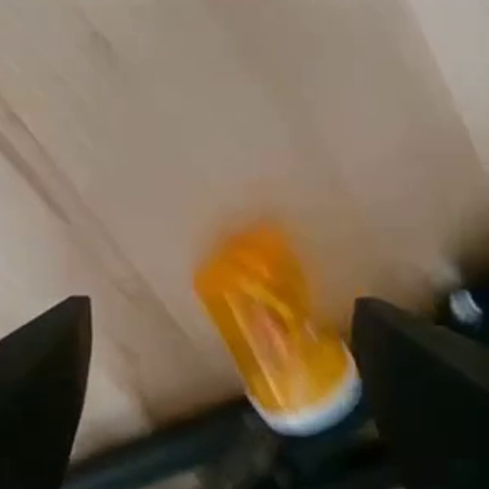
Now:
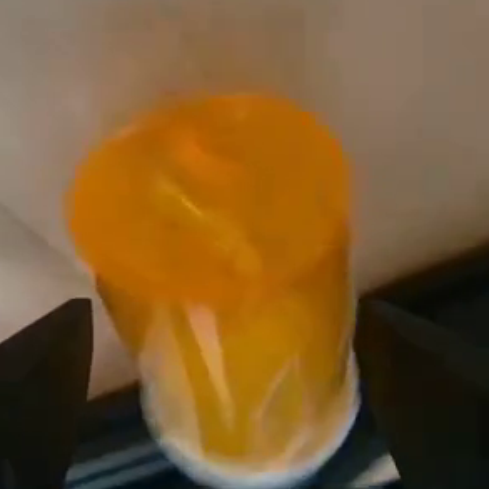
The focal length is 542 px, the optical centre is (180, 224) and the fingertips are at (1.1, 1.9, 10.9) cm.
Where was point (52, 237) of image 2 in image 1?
[173, 310]
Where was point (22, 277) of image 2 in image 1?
[152, 325]
